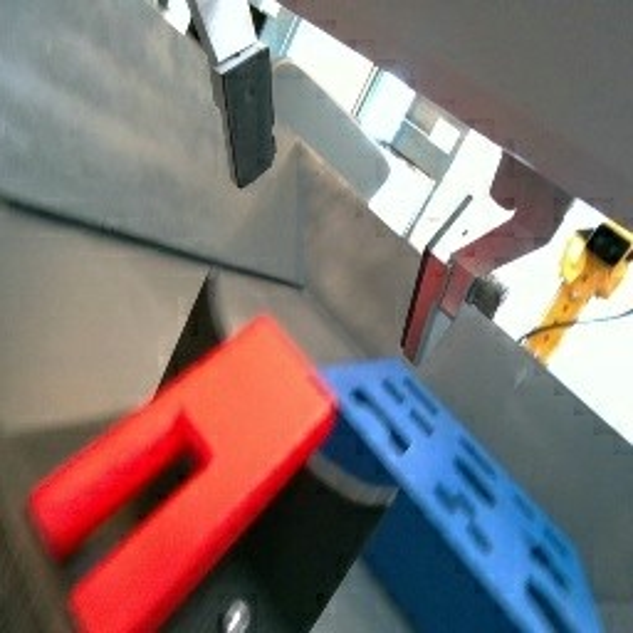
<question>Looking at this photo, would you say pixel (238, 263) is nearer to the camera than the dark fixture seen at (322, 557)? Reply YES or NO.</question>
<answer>NO</answer>
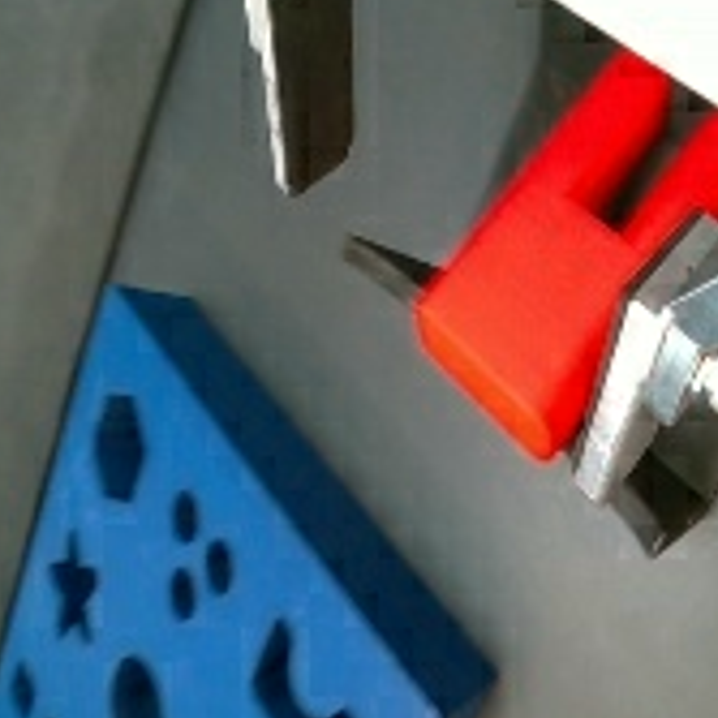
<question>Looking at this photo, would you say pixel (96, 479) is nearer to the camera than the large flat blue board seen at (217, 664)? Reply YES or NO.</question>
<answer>NO</answer>
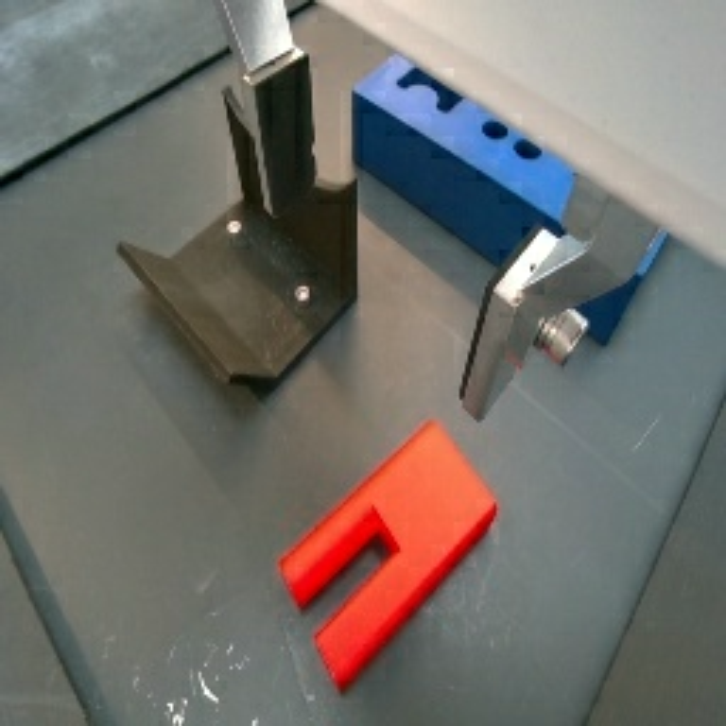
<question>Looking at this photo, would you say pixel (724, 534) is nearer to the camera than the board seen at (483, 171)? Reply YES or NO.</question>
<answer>YES</answer>
